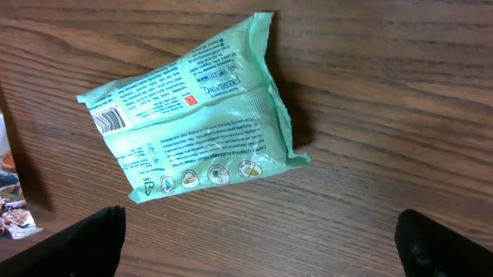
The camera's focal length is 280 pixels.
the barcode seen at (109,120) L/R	Left
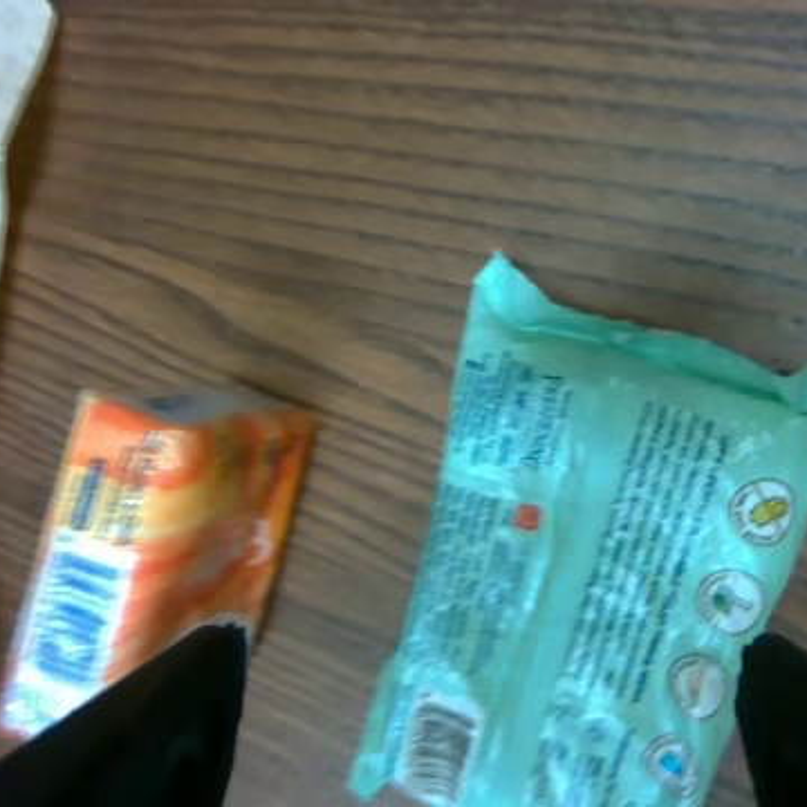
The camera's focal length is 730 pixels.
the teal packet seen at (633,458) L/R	Right
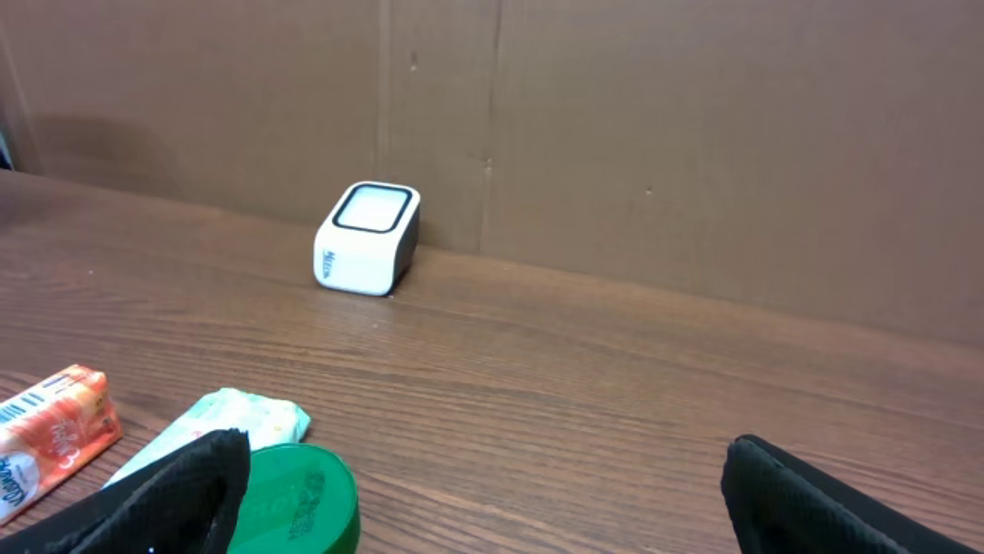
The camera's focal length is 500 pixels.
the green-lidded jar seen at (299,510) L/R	Left
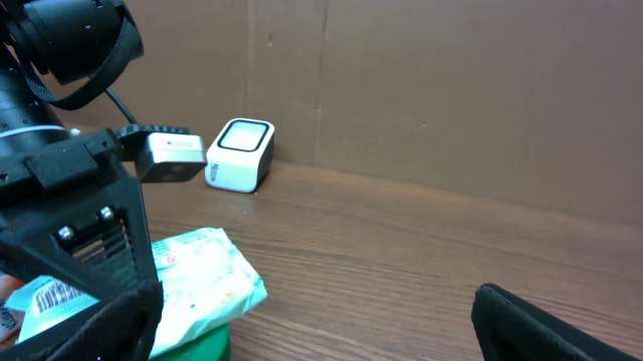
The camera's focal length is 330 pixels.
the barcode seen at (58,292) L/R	Left
